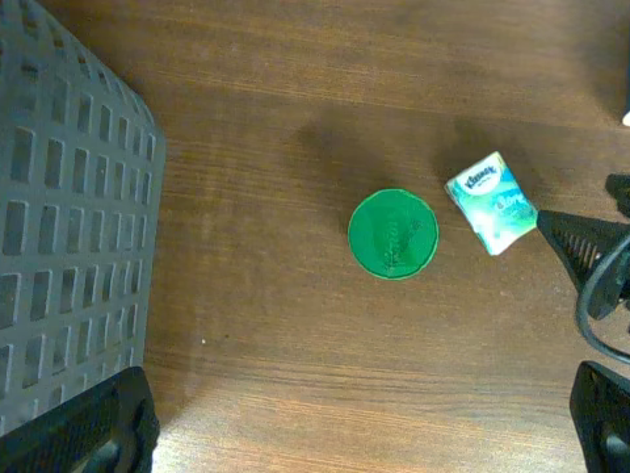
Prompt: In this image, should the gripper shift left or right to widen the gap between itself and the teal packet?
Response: left

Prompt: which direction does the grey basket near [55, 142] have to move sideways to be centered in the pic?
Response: right

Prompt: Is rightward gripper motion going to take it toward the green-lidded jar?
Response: yep

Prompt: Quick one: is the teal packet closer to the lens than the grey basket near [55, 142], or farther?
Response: farther

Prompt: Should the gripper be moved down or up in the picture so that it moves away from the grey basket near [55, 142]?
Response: down

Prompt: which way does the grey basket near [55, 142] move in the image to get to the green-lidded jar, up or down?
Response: down

